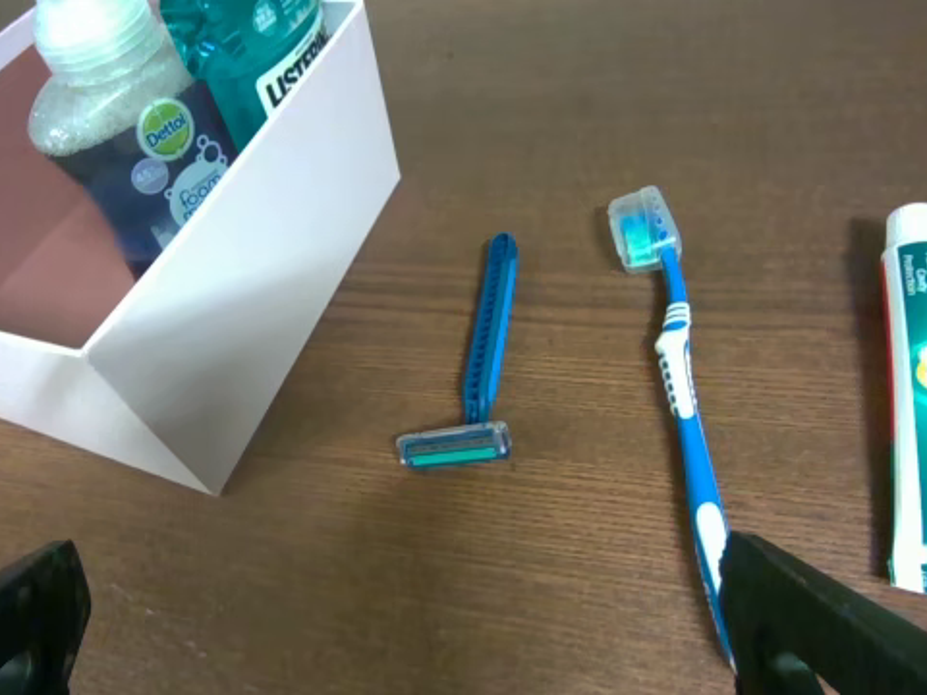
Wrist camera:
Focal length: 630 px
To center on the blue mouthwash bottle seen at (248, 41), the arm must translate left.
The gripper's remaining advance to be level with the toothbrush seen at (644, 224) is 19 centimeters.
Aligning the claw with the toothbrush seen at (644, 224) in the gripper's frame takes 11 centimeters to the right and 1 centimeter up.
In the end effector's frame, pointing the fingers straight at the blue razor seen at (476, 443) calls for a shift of 3 centimeters to the right and 5 centimeters down.
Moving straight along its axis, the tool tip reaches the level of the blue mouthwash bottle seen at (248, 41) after 18 centimeters.
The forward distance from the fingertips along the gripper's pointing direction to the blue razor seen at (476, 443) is 11 centimeters.
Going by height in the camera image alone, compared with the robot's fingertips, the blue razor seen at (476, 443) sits higher.
